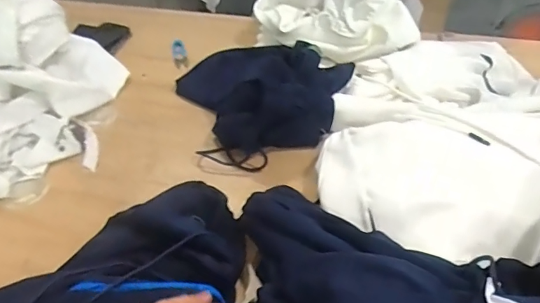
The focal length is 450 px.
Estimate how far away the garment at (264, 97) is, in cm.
79.2
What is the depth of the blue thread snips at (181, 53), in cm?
99.3
